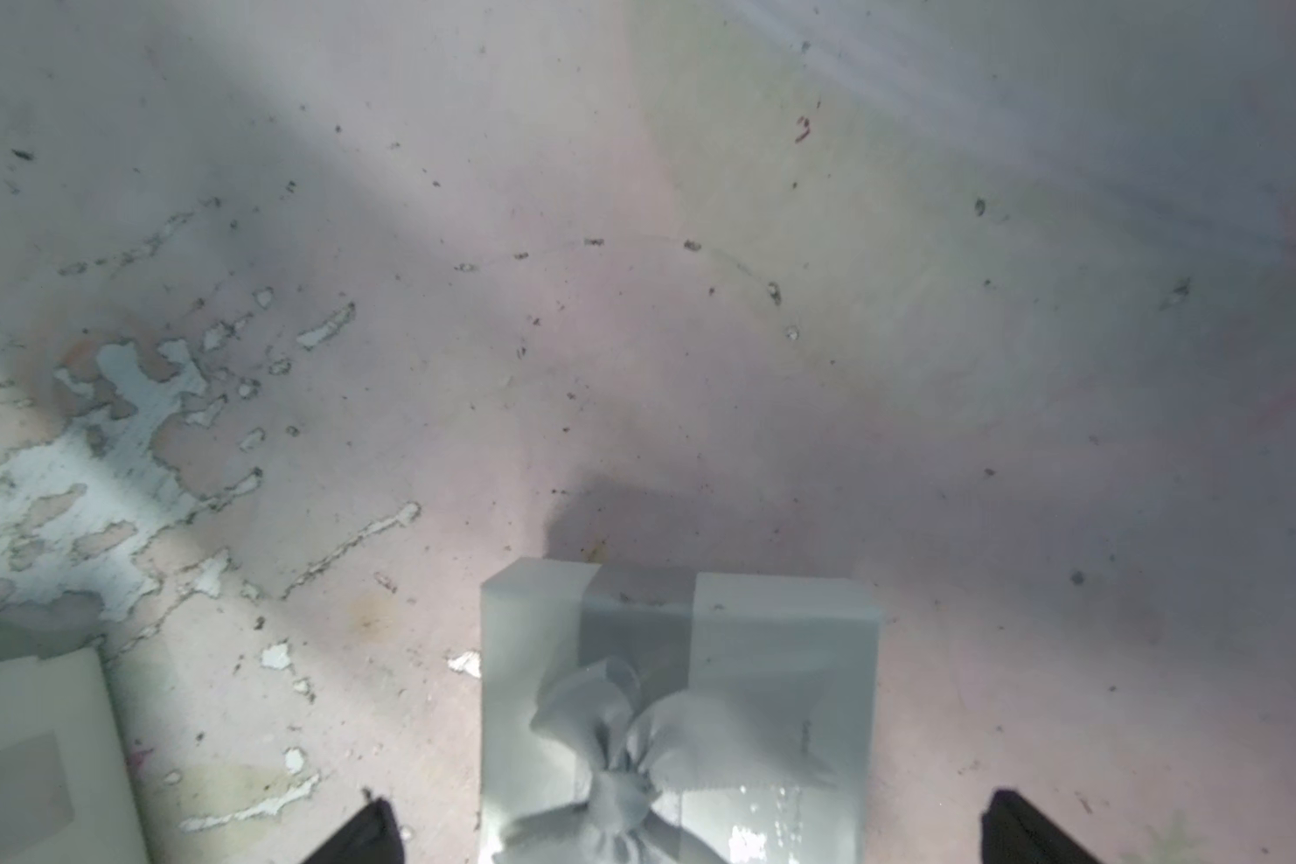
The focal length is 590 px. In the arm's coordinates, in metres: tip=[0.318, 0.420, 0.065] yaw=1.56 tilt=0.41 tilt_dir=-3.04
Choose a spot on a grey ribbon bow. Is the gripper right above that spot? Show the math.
Grey ribbon bow: pixel (612, 785)
Going straight down, the gripper lands at: (683, 790)
Gap right in the image ~ -0.012 m
Gap up in the image ~ 0.003 m
Image right, in the arm's axes = (cos(yaw), sin(yaw)) = (cos(1.56), sin(1.56)) = (0.011, 1.000)
Image up, in the arm's axes = (-sin(yaw), cos(yaw)) = (-1.000, 0.011)
Move = gap right * image right + gap up * image up = -0.012 * (0.011, 1.000) + 0.003 * (-1.000, 0.011) = (-0.003, -0.012) m
New position = tip + move = (0.318, 0.420) + (-0.003, -0.012) = (0.315, 0.408) m
Length of the move = sqrt((-0.003)**2 + (-0.012)**2) = 0.012 m
Lined up (within 0.02 m)? 0.012 < 0.02, so yes
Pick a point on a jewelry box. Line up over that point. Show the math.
Jewelry box: pixel (674, 631)
Going straight down, the gripper lands at: (683, 790)
Gap right in the image ~ -0.002 m
Gap up in the image ~ 0.026 m
Image right, in the arm's axes = (cos(yaw), sin(yaw)) = (cos(1.56), sin(1.56)) = (0.011, 1.000)
Image up, in the arm's axes = (-sin(yaw), cos(yaw)) = (-1.000, 0.011)
Move = gap right * image right + gap up * image up = -0.002 * (0.011, 1.000) + 0.026 * (-1.000, 0.011) = (-0.026, -0.002) m
New position = tip + move = (0.318, 0.420) + (-0.026, -0.002) = (0.292, 0.418) m
Length of the move = sqrt((-0.026)**2 + (-0.002)**2) = 0.026 m
Lined up to begin with (within 0.02 m)? 0.026 >= 0.02, so no
